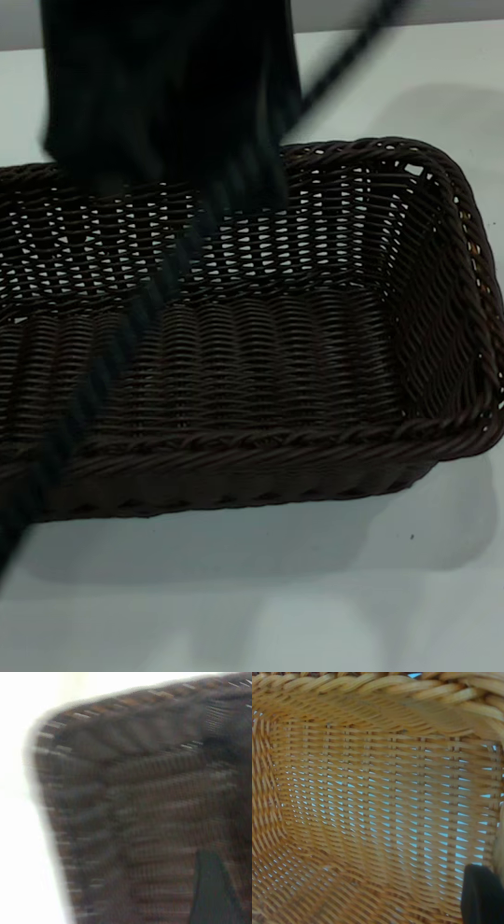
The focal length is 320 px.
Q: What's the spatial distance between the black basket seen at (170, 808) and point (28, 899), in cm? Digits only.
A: 19.8
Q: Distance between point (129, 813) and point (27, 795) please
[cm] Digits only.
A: 12.0
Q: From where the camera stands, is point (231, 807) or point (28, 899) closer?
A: point (231, 807)
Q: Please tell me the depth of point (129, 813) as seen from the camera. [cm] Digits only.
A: 34.3
